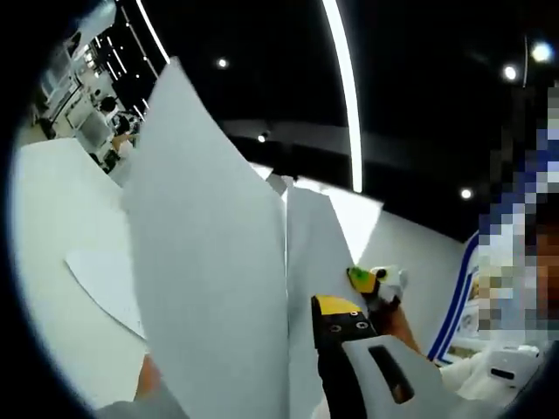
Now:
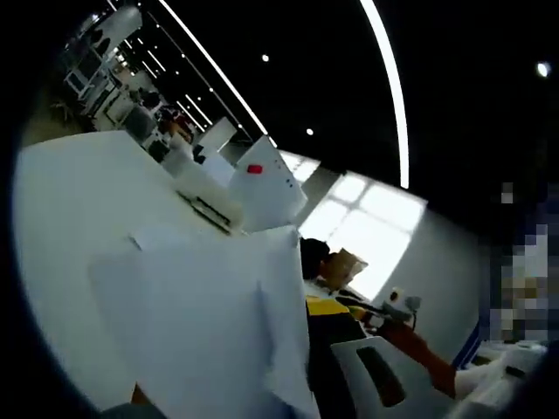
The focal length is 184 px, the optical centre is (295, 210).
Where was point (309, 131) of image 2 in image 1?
[262, 137]
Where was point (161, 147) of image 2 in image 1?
[114, 155]
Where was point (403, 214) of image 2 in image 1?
[360, 214]
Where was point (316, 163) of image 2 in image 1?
[269, 170]
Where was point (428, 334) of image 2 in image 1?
hidden
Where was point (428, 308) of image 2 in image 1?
hidden
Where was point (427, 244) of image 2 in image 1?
[386, 245]
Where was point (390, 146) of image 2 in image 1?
[344, 150]
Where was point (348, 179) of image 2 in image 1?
[302, 185]
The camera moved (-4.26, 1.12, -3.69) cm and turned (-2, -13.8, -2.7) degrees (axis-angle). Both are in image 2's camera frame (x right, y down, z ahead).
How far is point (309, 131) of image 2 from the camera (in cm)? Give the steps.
Same point in image 1: (262, 137)
Lens distortion: too large to triangulate
Estimated depth ≈ 307.9 cm
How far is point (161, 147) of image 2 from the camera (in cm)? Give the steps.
Same point in image 1: (114, 155)
Lens distortion: too large to triangulate
Estimated depth ≈ 227.9 cm
